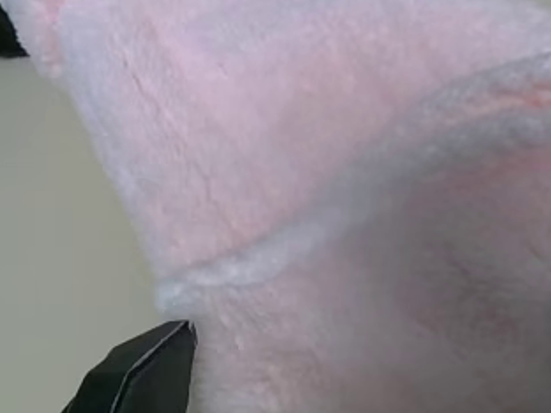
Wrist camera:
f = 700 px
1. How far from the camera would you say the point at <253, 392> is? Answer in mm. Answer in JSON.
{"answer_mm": 133}
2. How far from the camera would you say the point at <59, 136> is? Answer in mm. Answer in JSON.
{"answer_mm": 198}
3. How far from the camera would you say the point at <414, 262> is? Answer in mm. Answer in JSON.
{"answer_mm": 140}
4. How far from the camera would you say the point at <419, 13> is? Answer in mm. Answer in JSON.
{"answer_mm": 166}
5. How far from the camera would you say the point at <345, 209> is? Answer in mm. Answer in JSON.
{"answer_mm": 149}
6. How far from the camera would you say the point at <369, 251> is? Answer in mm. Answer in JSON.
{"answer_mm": 144}
